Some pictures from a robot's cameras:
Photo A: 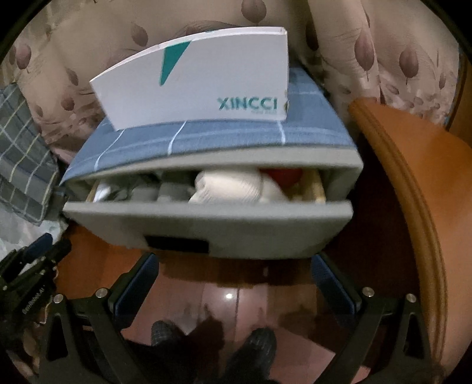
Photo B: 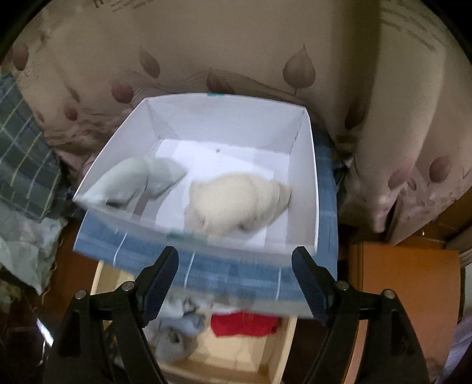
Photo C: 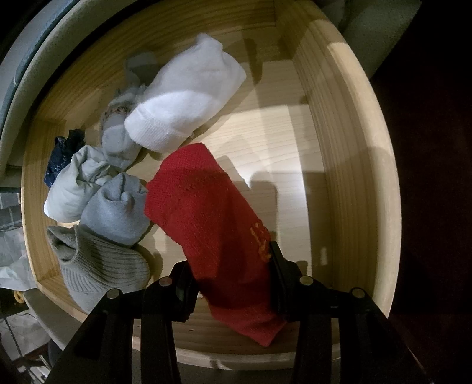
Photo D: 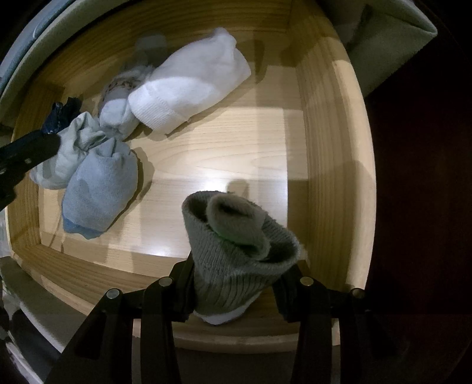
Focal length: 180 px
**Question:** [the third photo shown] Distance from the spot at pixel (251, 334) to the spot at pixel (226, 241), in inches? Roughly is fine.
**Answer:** Straight line: 3 in.

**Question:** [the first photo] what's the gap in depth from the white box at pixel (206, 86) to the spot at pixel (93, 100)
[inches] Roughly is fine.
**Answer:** 10 in.

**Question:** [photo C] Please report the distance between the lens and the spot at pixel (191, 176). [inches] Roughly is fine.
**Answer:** Somewhere near 4 in.

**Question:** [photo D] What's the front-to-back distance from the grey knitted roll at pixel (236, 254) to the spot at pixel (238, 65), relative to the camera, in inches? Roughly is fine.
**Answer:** About 3 in further away.

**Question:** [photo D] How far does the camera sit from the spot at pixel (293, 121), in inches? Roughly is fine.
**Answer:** Roughly 7 in from the viewpoint.

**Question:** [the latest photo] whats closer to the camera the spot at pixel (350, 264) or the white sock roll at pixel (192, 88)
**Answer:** Should be the spot at pixel (350, 264).

